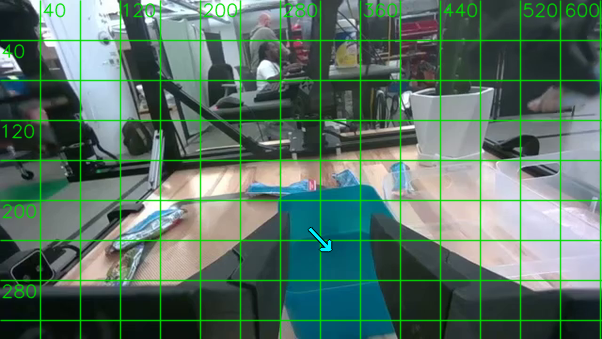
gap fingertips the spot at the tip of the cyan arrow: 0.304 m
